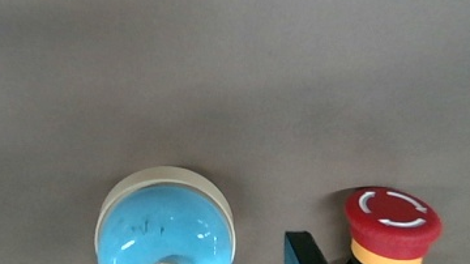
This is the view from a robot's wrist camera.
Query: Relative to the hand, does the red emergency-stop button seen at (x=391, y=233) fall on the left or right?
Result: right
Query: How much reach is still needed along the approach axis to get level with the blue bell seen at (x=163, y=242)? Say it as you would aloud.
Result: four centimetres
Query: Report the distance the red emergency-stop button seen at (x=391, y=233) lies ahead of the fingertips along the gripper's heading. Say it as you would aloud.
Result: four centimetres
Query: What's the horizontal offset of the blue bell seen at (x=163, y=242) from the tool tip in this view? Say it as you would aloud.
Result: right by one centimetre
